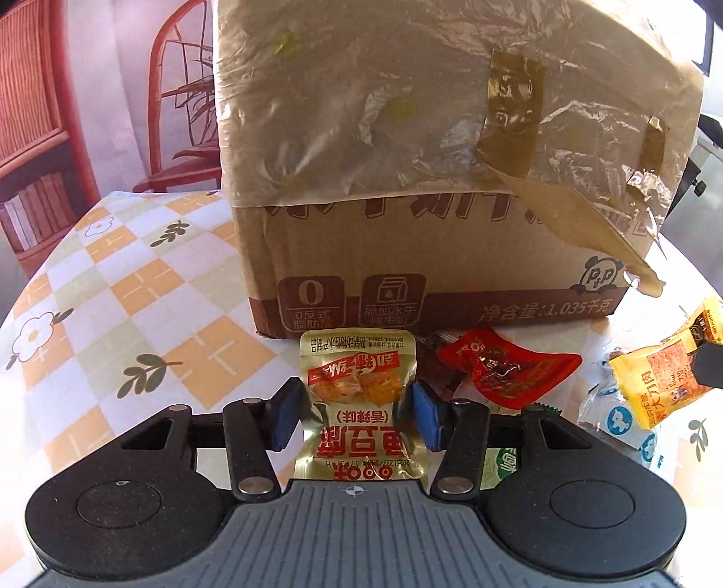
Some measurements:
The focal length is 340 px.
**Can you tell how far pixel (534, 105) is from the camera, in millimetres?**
113

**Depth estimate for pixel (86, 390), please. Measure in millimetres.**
167

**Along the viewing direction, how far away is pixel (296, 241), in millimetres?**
156

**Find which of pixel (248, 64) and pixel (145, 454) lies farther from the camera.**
pixel (248, 64)

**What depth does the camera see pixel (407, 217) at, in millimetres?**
153

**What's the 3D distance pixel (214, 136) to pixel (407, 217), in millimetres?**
524

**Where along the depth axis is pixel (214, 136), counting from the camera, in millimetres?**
514

